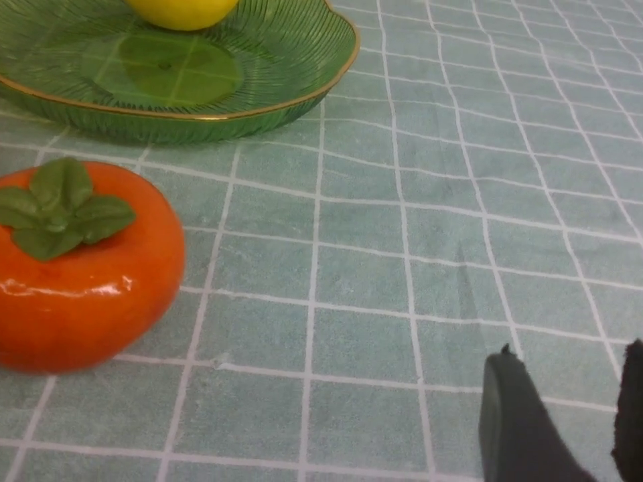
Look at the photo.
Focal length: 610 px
Now determine: pixel (571, 378) or pixel (469, 97), which is farther from the camera?

Pixel (469, 97).

Now determine: pixel (302, 262) or pixel (122, 279), which is farther from the camera?

Pixel (302, 262).

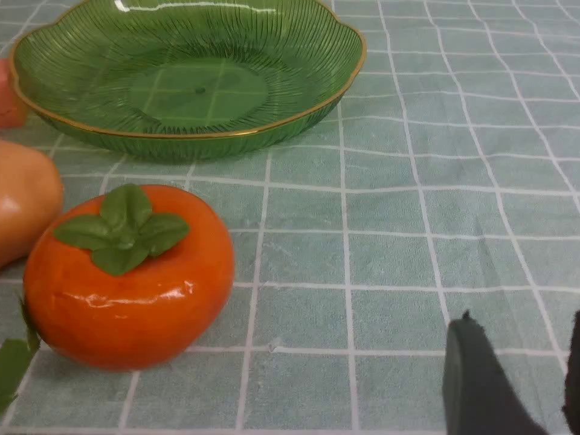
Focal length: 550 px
Now determine: pixel (434, 101) or pixel (197, 144), which is farther from the camera?

Pixel (434, 101).

Now determine: pixel (425, 187) or pixel (167, 101), which is farther from the camera?

Pixel (167, 101).

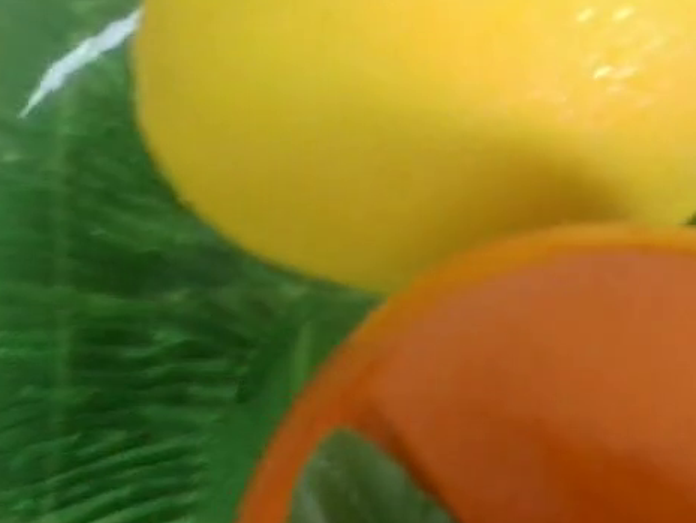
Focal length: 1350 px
Now determine: pixel (30, 255) or pixel (645, 141), which is farther from the camera?

Pixel (30, 255).

Now determine: pixel (15, 68) or pixel (687, 125), which is farther from the camera?

Pixel (15, 68).

